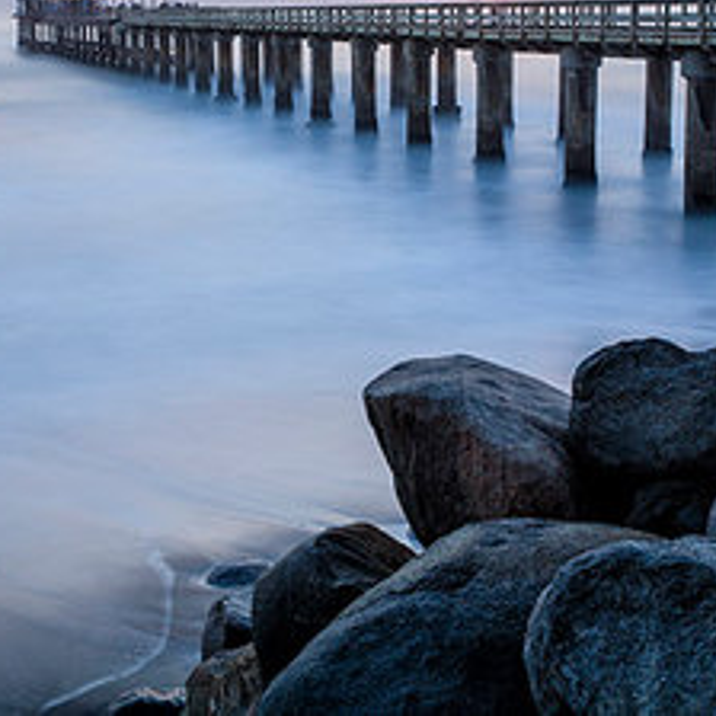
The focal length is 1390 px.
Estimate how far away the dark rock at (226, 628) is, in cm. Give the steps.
Endpoints: (227, 592), (226, 652)
Real span: about 25.7 cm
Span in the image = sqrt((227 - 226)^2 + (652 - 592)^2) = 60 px
Depth = focal length * real span / span in the image = 1390 * 25.7 / 60 = 595.4 cm
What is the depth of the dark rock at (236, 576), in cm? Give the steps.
Endpoints: (203, 579), (268, 570)
Real span: about 35.5 cm
Span in the image = sqrt((268 - 203)^2 + (579 - 570)^2) = 66 px
Depth = focal length * real span / span in the image = 1390 * 35.5 / 66 = 747.7 cm
